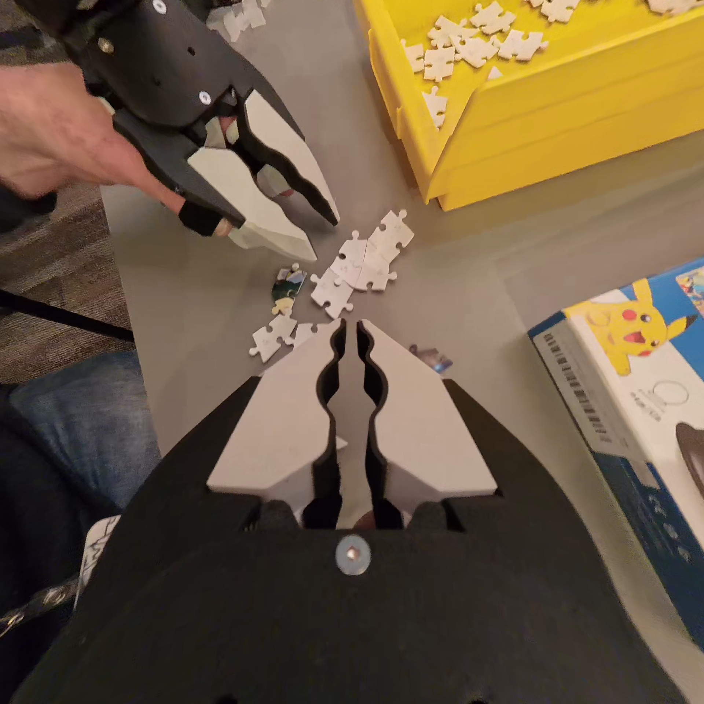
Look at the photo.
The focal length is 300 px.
Q1. Which is farther out, the blue puzzle box seen at (628,400) or the point at (418,404)?
A1. blue puzzle box seen at (628,400)

Q2. What's the camera's distance to the point at (354,613) in inches? Digits only.
A2. 1.7

Q3. I want the one farther from the camera, the point at (136,171) or the point at (527,628).
A3. point at (136,171)

Q4. Compared with the point at (171,415), is the point at (552,112) farther from the camera?
A4. No

Q5. What depth would a depth sensor at the camera report for the point at (21,468) in inches? Digits only.
A5. 8.8

Q6. Quick check: how far is the blue puzzle box seen at (628,400) from the point at (171,415) in inches? Digits only.
A6. 11.4

